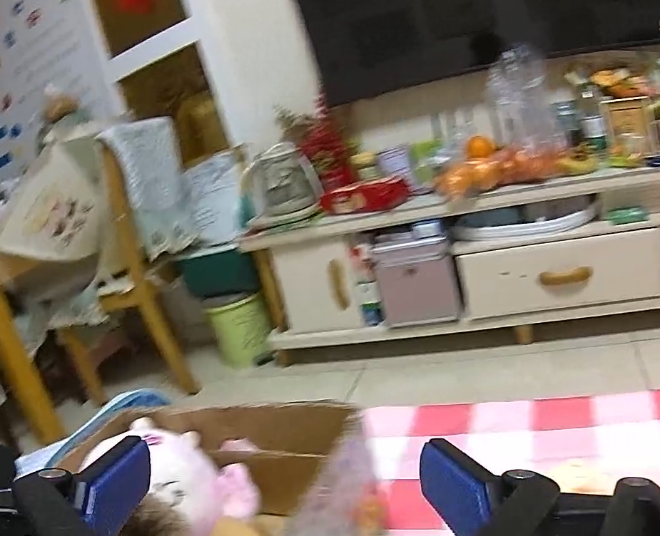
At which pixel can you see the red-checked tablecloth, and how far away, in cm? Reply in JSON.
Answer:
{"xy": [638, 430], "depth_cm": 31.2}

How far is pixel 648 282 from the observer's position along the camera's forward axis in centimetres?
107.6

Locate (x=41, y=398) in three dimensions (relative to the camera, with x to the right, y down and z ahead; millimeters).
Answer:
(-868, 381, 1394)

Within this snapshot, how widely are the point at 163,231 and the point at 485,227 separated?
876 mm

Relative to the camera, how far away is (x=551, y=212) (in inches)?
46.37

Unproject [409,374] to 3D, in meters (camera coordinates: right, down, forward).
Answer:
(0.201, 0.262, 1.294)

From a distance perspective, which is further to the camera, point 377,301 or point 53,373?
point 53,373

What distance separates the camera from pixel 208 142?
1.694 metres

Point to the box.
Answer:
(288, 437)

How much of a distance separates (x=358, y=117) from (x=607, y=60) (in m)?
0.730

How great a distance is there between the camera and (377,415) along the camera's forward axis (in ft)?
1.403

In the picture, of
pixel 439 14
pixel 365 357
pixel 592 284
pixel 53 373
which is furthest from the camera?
pixel 53 373

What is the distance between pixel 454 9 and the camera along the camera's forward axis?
4.095ft

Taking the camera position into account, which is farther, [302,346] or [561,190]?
[302,346]

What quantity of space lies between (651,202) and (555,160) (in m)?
0.255

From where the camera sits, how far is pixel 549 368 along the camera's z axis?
1133mm

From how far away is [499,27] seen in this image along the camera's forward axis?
4.022ft

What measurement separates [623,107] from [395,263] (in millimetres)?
700

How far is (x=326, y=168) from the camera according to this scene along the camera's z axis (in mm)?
1468
